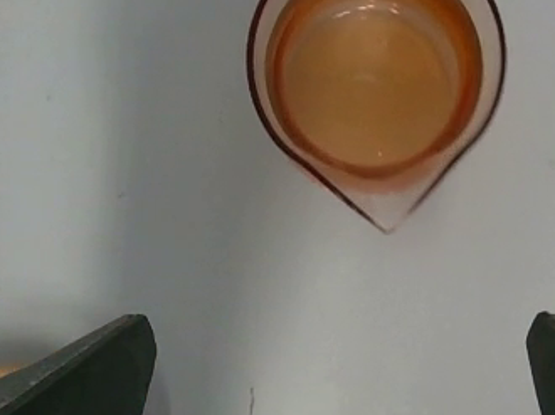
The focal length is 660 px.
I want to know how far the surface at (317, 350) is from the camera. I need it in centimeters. about 32.2cm
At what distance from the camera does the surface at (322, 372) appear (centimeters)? about 32.2cm
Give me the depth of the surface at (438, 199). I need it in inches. about 12.2in
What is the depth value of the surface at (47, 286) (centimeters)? about 33.4cm
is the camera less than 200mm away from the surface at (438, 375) no
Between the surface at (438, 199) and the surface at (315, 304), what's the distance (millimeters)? about 78mm
